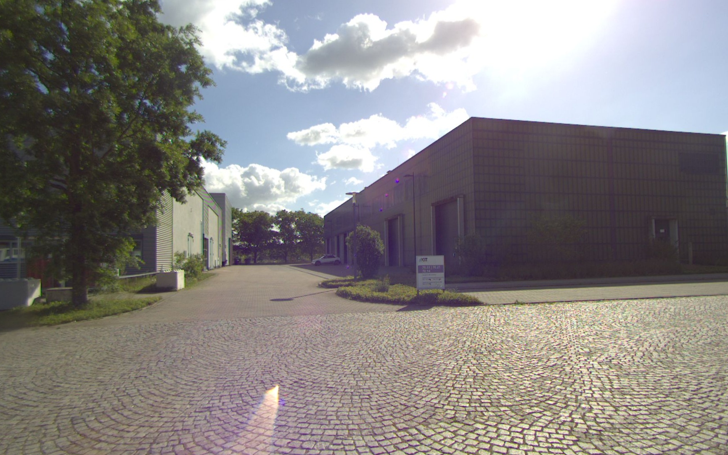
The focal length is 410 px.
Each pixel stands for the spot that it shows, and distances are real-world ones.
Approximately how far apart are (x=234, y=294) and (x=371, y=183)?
40.3 m

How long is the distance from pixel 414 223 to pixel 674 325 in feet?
101

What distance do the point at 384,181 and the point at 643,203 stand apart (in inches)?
992

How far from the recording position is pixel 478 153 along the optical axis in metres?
28.7

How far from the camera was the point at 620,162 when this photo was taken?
31.7m

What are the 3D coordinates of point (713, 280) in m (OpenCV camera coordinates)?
(14.28, 2.09, 16.91)

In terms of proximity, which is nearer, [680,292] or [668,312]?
[668,312]

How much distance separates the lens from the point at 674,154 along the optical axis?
33.1m

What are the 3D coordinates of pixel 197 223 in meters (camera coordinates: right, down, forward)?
(-16.16, -0.36, 40.15)

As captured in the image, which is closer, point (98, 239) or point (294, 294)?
point (98, 239)

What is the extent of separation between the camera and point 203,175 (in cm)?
1393

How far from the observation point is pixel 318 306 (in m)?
11.4

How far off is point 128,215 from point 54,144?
2.92 meters

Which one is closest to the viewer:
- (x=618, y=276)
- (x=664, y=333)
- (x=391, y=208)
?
(x=664, y=333)

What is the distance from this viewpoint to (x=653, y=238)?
28.9m

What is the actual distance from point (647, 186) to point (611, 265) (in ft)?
45.9

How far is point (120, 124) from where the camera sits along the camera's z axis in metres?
10.3

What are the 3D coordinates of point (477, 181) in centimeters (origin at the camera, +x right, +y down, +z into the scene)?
(779, -306, 2850)

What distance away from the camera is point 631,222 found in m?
31.6

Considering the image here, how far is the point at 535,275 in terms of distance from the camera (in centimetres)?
2104

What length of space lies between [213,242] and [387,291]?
4662 cm

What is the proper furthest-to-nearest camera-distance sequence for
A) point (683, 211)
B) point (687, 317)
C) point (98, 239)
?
point (683, 211) → point (98, 239) → point (687, 317)

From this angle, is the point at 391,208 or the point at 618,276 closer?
the point at 618,276
